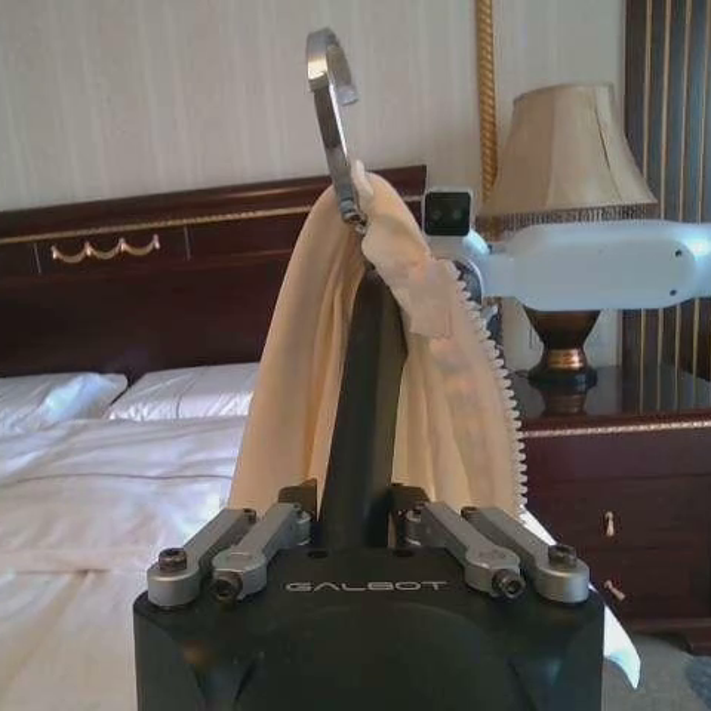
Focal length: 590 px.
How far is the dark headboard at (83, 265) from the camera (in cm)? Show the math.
Physical size ≈ 51.4 cm
Opposite edges: (77, 205), (95, 369)
Size in the image = √((95 - 77)² + (369 - 205)²) = 165 px
Depth = focal length × physical size / size in the image = 590 × 51.4 / 165 = 183.8 cm
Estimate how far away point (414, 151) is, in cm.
170.0
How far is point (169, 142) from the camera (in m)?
1.76
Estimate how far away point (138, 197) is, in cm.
175.0
